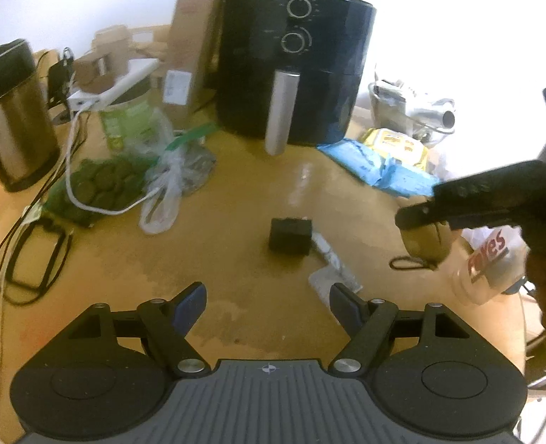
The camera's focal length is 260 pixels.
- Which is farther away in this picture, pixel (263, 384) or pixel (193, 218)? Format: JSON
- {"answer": "pixel (193, 218)"}
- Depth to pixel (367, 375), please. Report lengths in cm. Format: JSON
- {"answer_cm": 5.6}
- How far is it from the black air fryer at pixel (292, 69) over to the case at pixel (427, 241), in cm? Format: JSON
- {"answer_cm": 29.6}
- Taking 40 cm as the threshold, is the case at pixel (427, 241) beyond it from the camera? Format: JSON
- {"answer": false}
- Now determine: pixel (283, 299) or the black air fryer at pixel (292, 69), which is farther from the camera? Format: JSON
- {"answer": "black air fryer at pixel (292, 69)"}
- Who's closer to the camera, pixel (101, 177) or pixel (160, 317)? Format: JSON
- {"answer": "pixel (160, 317)"}
